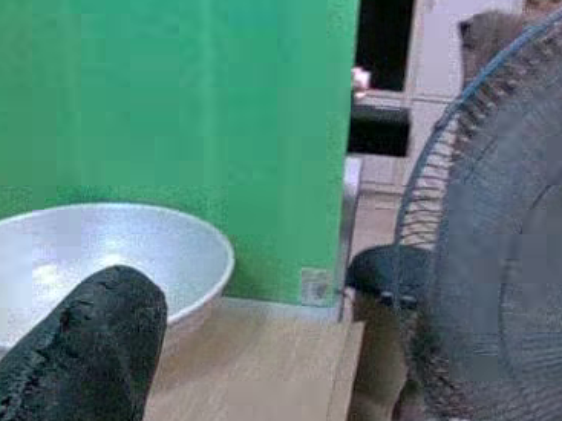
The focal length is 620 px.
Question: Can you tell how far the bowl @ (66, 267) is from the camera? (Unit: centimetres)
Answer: 38.9 centimetres

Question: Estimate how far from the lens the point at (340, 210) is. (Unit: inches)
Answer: 15.1 inches

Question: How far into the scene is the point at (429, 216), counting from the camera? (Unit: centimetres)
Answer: 44.9 centimetres

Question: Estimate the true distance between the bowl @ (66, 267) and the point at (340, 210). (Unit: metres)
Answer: 0.173 metres

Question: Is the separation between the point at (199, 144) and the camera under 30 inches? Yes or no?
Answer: yes

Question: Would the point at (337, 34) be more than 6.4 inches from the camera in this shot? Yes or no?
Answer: yes

